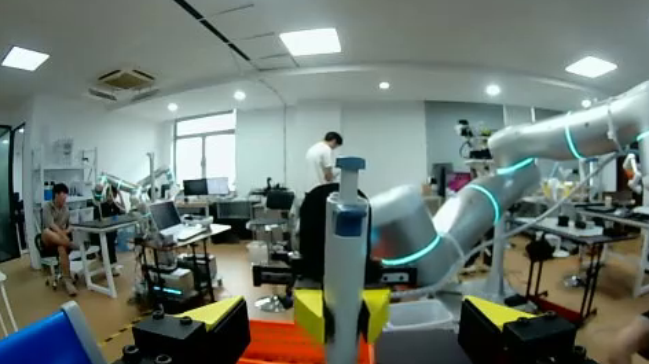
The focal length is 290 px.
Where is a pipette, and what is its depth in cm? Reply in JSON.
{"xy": [345, 264], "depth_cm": 16.0}
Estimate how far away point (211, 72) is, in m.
3.459
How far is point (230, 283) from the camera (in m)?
2.924
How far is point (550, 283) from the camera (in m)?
2.533
